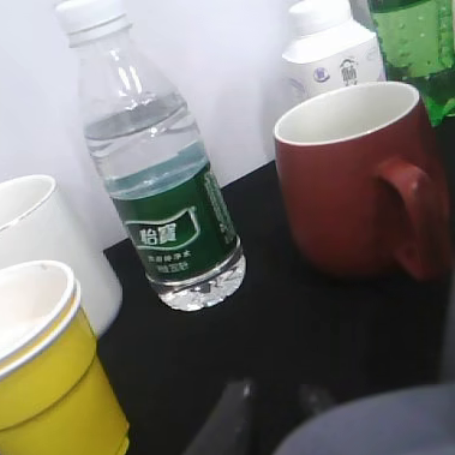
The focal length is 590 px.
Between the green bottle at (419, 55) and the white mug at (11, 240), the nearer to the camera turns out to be the white mug.
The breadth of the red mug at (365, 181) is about 3.2 inches.
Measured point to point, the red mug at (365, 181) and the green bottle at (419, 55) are 8.2 inches apart.
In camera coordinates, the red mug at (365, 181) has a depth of 10.9 inches.
